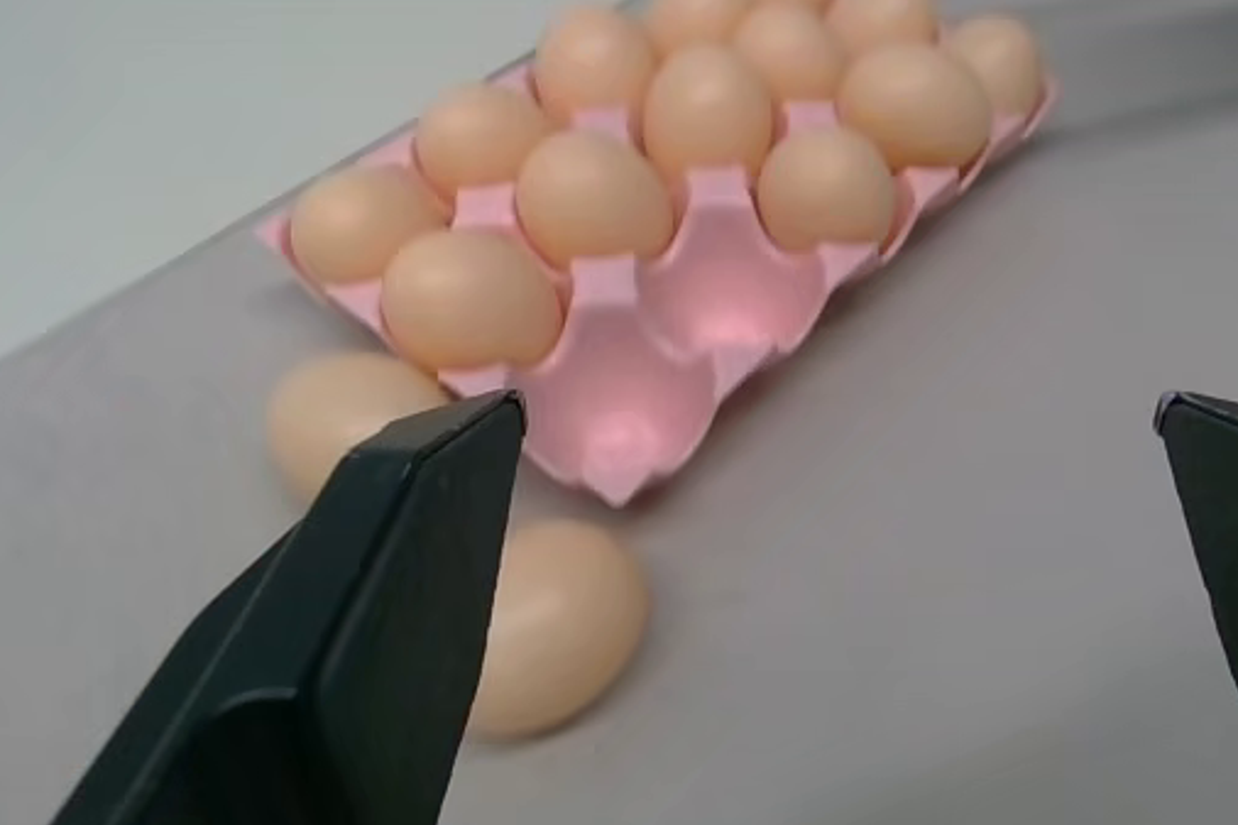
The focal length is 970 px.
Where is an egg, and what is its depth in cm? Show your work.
Location: (568, 618)
Opposite edges: (545, 730), (587, 526)
Size in pixels = √((587 - 545)² + (730 - 526)²) = 208 px
Actual size ≈ 4.2 cm
Depth = focal length · actual size / size in pixels = 970 · 4.2 / 208 = 19.6 cm
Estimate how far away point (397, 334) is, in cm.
23.3
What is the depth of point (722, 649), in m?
0.22
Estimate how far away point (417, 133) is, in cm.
27.6
